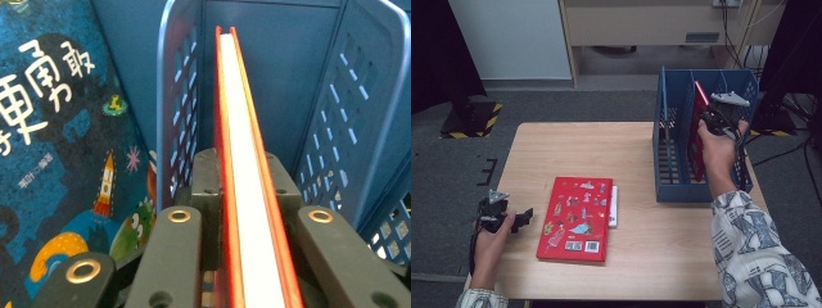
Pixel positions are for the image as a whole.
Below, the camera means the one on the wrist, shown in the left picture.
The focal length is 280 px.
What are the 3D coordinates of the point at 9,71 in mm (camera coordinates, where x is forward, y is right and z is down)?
(119, -83, -35)

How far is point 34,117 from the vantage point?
0.430 feet

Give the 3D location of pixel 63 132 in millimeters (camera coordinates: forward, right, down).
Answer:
(149, -76, -11)

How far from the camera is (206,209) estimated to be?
79 mm

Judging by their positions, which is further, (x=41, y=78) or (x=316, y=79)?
(x=316, y=79)

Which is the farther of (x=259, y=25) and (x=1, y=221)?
(x=259, y=25)

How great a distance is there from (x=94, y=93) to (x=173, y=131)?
7.7cm

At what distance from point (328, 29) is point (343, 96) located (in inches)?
1.93

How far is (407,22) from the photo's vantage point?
9.3cm

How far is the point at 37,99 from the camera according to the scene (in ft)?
0.436

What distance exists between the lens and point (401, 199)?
21.6 cm

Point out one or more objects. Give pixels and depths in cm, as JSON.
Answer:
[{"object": "blue picture book", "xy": [27, 148], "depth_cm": 12.8}]

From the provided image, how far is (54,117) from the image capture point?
0.143 metres

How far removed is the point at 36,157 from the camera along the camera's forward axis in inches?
5.20

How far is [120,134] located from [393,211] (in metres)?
0.236

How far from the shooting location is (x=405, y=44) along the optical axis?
0.296 ft

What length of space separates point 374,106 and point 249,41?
0.092 metres

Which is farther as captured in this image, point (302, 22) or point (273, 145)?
point (273, 145)
